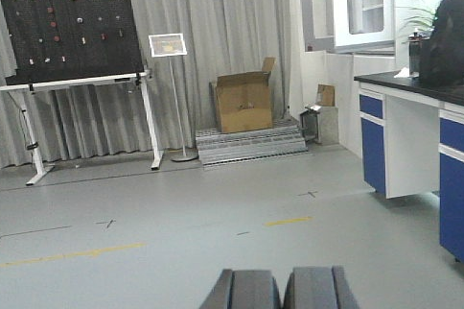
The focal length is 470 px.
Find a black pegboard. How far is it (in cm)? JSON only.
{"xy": [72, 28], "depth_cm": 381.3}
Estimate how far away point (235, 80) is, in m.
4.21
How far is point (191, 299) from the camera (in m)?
1.98
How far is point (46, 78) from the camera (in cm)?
388.1
